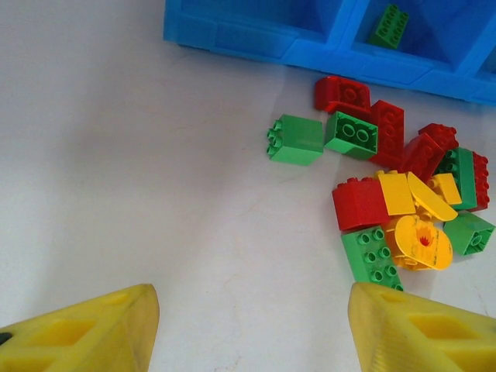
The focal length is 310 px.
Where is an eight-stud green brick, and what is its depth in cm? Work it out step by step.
Location: (388, 34)
Endpoints: (380, 22), (401, 35)
Apparent size = sqrt((401 - 380)**2 + (35 - 22)**2) = 25 px
Real size ~ 2.9 cm
Depth = focal length * real size / apparent size = 310 * 2.9 / 25 = 36.0 cm
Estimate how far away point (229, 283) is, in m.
0.24
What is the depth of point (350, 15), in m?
0.26
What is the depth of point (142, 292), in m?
0.08
